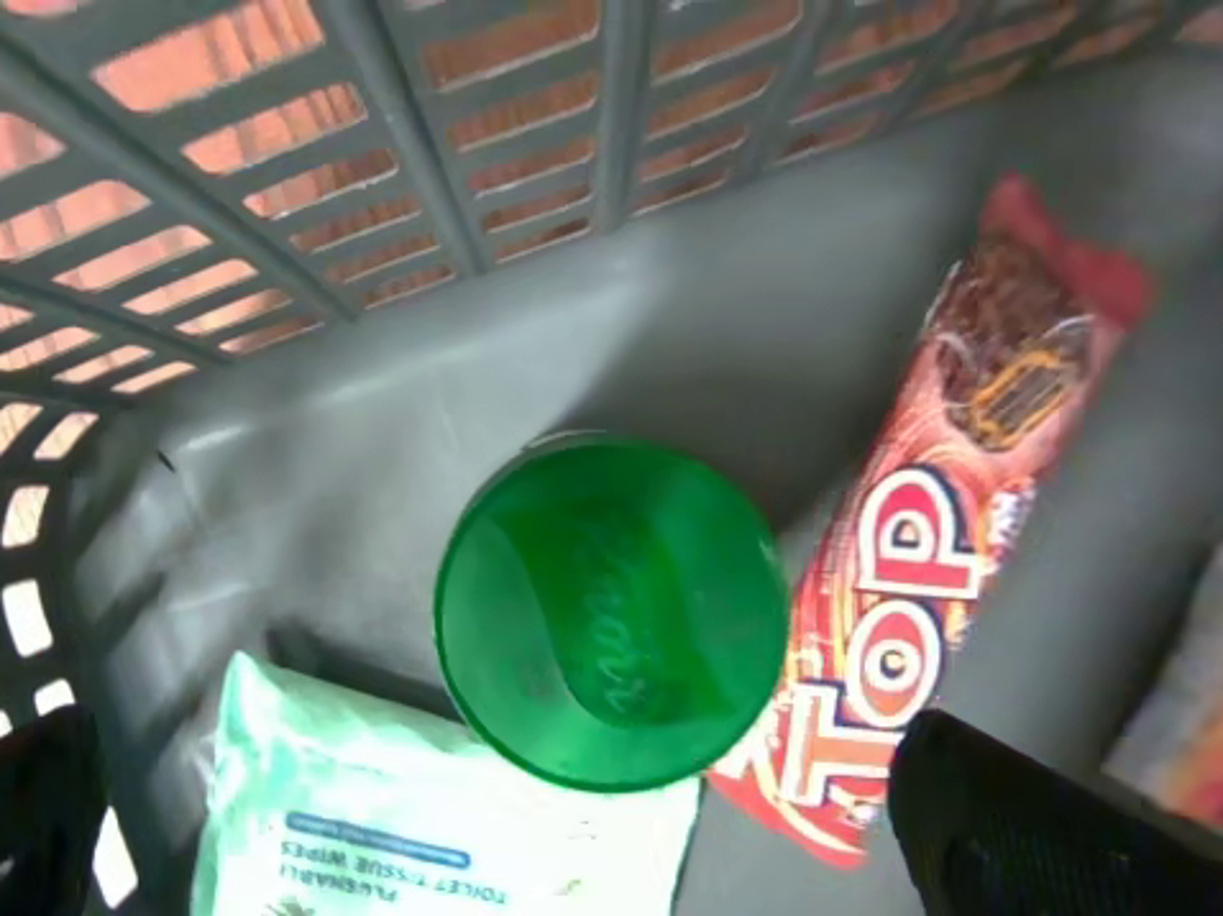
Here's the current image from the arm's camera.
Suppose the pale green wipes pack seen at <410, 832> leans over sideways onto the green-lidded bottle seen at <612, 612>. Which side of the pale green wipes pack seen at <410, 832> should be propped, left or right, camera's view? Right.
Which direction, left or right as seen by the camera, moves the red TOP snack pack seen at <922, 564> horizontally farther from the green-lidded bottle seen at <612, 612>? Right.
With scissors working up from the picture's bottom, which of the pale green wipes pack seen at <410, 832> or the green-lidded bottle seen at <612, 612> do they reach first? The pale green wipes pack.
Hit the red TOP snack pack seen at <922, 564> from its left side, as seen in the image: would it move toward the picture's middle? No.
